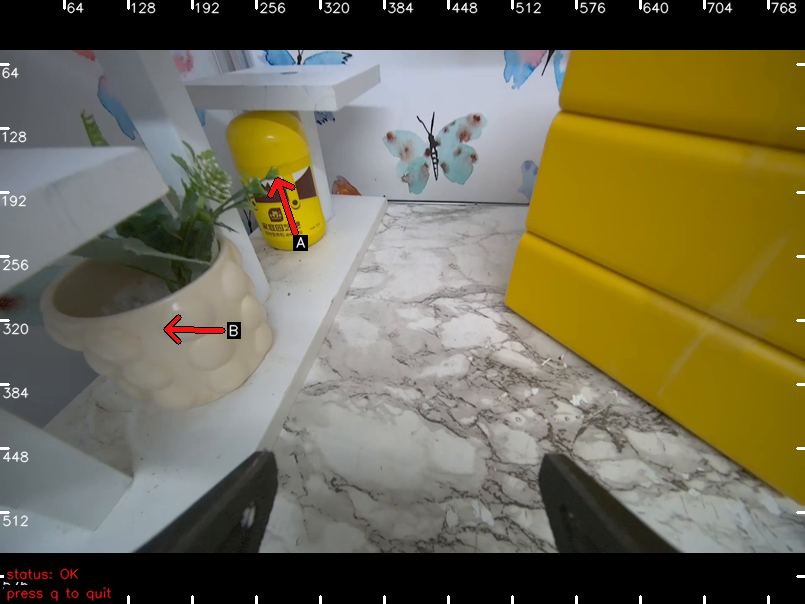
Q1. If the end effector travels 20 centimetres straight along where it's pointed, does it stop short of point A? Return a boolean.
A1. True

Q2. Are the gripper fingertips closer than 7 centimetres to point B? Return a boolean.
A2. False

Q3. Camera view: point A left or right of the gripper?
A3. Left.

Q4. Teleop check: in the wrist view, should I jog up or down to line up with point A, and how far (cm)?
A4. Up by 7 centimetres.

